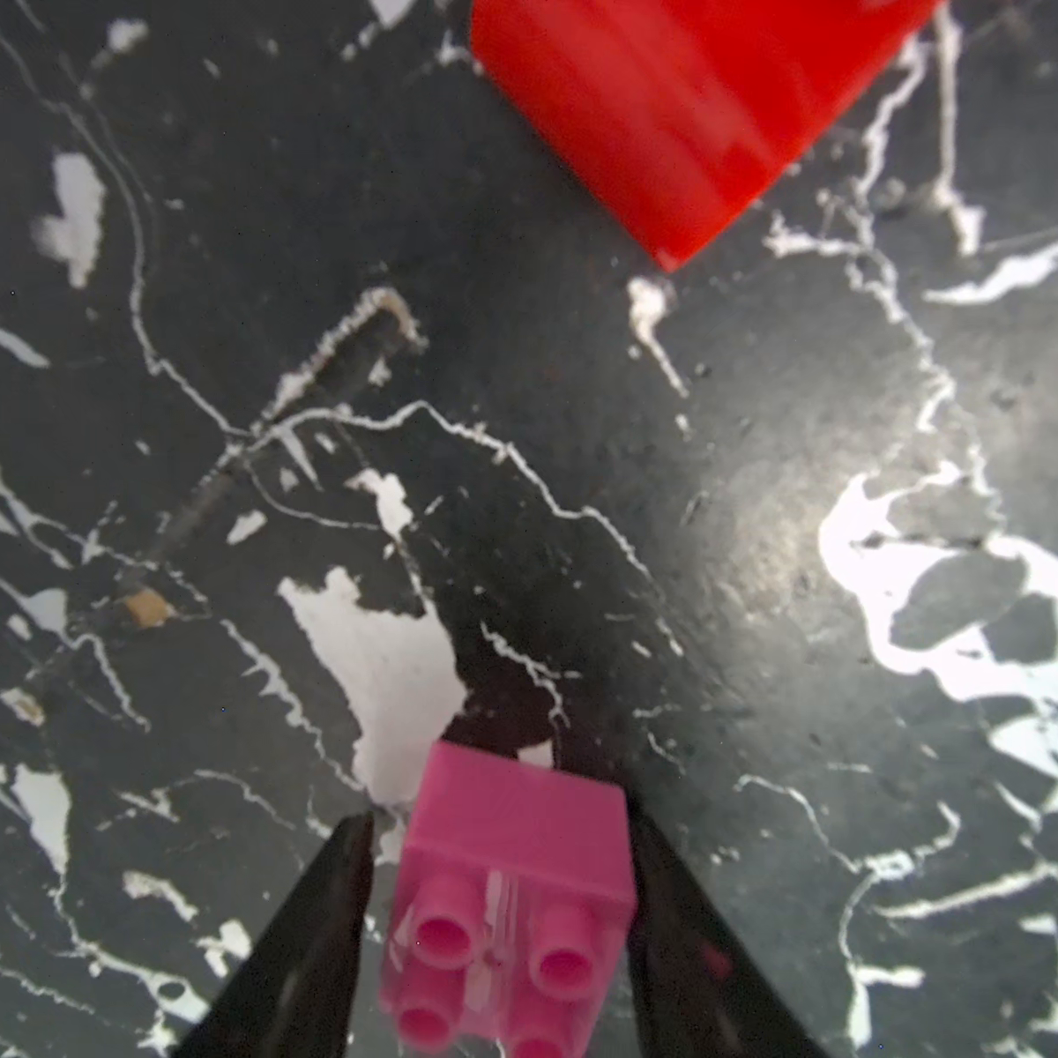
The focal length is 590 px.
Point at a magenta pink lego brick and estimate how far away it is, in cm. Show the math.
Location: (515, 887)
Endpoints: (396, 887), (623, 944)
Size in the image = √((623 - 396)² + (944 - 887)²) = 234 px
True size ≈ 3.1 cm
Depth = focal length · true size / size in the image = 590 · 3.1 / 234 = 7.8 cm
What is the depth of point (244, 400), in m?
0.082
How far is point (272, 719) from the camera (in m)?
0.098
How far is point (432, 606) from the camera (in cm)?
8.8
